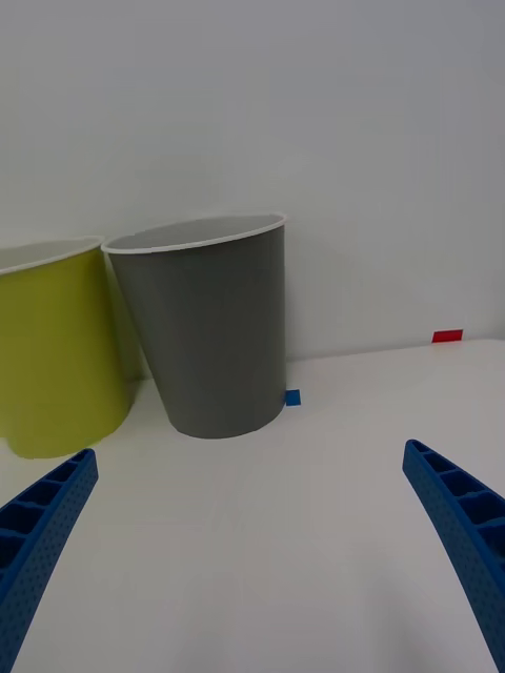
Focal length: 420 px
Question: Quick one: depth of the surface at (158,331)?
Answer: 42.0 centimeters

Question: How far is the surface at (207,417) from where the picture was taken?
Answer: 46.5 centimeters

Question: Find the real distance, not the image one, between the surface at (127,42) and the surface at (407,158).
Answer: 36.0 centimeters

